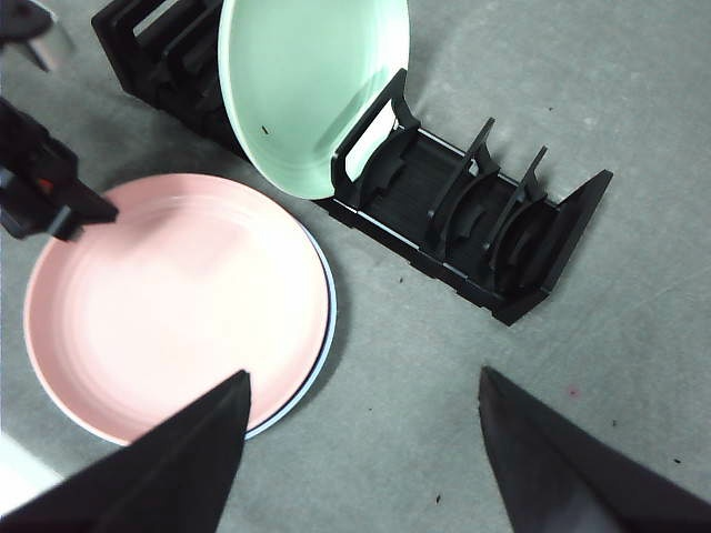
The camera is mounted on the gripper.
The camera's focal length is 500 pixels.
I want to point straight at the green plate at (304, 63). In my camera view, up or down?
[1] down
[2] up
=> [2]
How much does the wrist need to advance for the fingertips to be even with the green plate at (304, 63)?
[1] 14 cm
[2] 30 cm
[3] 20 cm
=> [2]
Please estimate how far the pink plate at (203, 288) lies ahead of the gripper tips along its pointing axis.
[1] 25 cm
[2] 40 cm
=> [1]
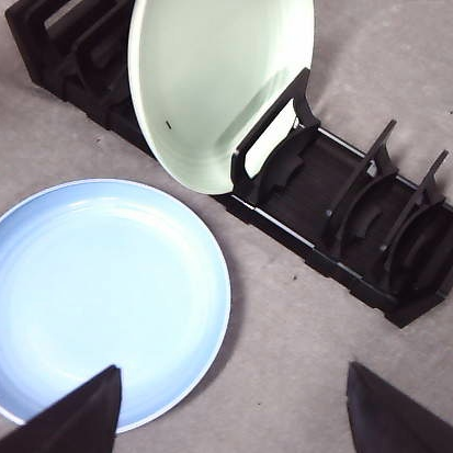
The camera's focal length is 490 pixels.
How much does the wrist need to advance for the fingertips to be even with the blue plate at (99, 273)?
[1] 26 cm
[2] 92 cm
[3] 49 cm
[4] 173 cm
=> [1]
